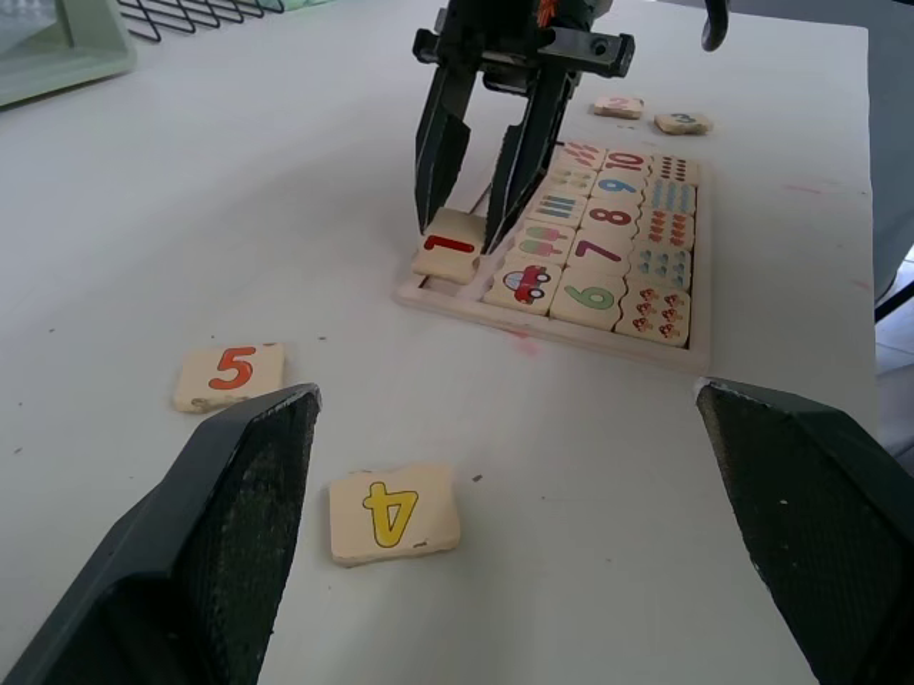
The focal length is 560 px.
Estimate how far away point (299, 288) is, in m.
0.239
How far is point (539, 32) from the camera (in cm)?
19.9
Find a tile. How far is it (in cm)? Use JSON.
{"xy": [392, 514], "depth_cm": 15.6}
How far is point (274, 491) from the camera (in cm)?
8.0
